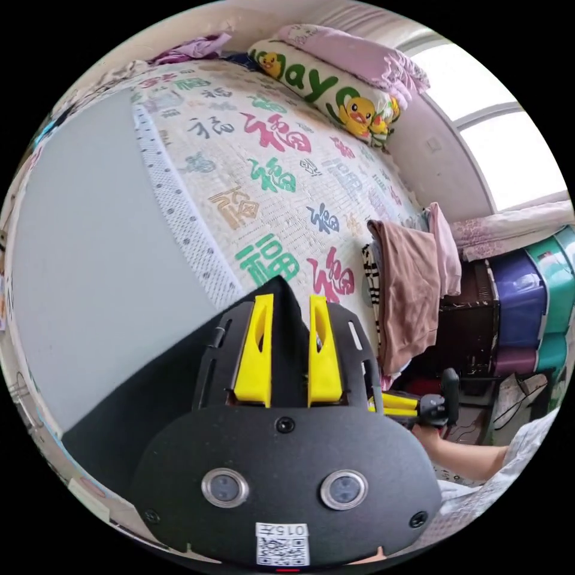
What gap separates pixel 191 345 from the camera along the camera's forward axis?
0.702ft

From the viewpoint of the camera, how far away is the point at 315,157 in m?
0.430

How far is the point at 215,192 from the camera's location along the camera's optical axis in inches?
10.79

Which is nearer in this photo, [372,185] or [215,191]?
[215,191]

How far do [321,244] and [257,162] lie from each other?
0.829ft

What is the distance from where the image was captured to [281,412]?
0.162ft

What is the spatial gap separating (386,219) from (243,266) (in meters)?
0.589

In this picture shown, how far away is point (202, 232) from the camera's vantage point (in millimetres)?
254

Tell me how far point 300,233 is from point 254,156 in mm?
237

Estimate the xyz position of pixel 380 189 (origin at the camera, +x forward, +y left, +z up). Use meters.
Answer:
(0.614, -0.417, 0.473)

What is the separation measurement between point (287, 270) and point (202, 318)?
17.7 cm

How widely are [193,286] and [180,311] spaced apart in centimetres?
4.3

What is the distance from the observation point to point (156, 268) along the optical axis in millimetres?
209

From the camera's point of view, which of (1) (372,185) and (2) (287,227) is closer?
(2) (287,227)

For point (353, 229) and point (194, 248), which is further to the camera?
point (353, 229)

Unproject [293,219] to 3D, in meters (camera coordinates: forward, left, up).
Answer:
(0.346, -0.011, 0.160)

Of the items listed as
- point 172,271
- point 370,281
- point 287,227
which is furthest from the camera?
point 370,281

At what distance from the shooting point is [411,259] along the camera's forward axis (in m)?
0.402

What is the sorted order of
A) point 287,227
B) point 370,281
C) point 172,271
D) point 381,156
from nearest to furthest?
point 172,271, point 287,227, point 370,281, point 381,156

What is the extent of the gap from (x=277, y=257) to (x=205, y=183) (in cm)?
21.2

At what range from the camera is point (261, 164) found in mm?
331

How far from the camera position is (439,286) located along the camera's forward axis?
0.439m

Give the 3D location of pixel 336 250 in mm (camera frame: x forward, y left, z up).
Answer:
(389, -115, 104)
